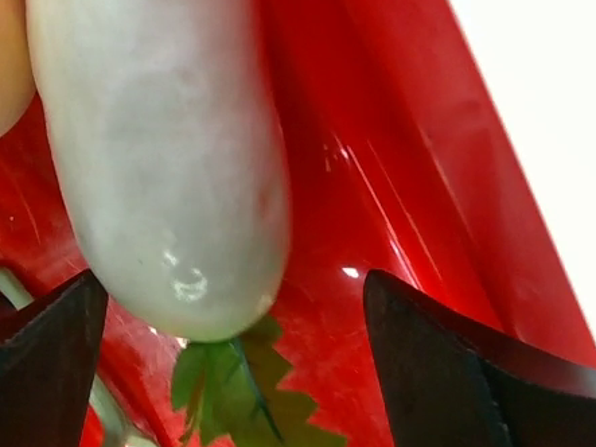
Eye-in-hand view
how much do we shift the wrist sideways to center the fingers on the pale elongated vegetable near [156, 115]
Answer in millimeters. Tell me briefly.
Something like 15 mm left.
